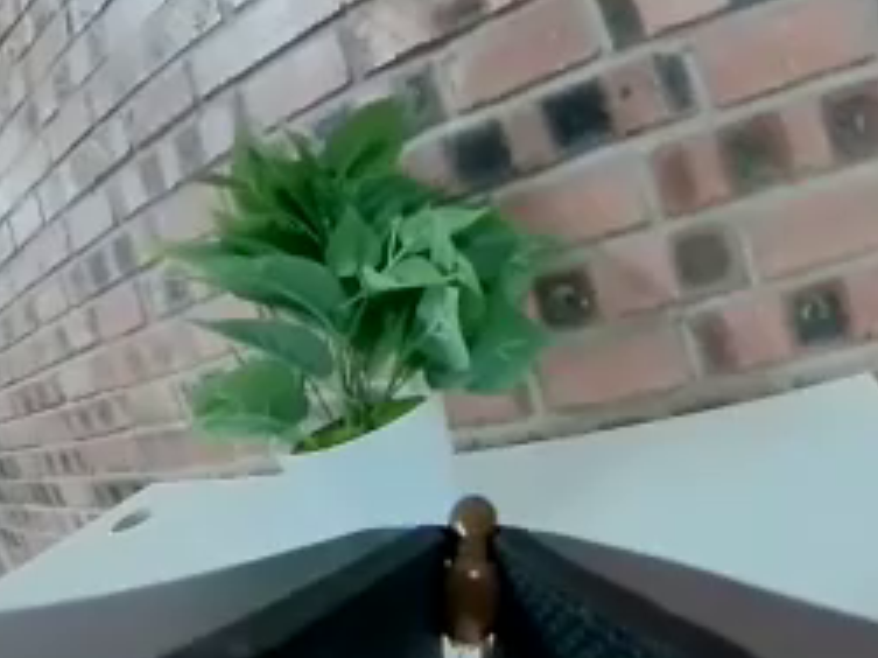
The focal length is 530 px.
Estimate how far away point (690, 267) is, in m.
0.35
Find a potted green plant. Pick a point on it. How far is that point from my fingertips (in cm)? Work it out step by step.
Where the fingertips would meet: at (439, 523), depth ≈ 10.7 cm
Potted green plant: at (390, 288), depth ≈ 26.4 cm
Forward = object depth − fingertip depth = 26.4 − 10.7 = 15.7 cm
Right of the fingertips ≈ -3.5 cm
Down from the fingertips ≈ -4.6 cm
Distance = √(forward² + right² + down²) = √(15.7² + (-3.5)² + (-4.6)²) = 16.7 cm
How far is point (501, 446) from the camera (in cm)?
43.4
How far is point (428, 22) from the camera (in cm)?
38.3
